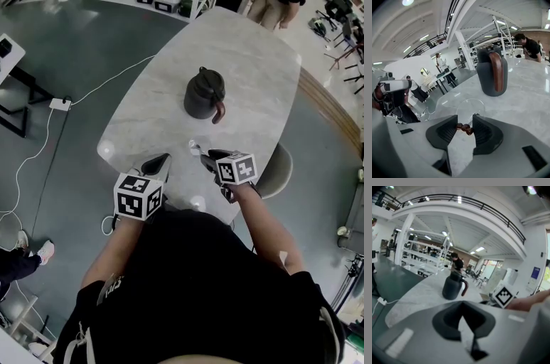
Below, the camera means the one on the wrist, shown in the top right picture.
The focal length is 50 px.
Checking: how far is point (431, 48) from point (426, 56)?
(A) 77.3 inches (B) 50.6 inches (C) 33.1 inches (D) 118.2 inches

B

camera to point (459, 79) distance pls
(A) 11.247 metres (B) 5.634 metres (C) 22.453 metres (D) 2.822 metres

D

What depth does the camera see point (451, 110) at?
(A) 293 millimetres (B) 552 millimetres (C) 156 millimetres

A

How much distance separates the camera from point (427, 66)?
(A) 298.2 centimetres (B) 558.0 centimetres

A

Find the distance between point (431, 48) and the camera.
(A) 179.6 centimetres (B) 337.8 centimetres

B

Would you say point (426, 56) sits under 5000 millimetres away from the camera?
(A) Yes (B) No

A

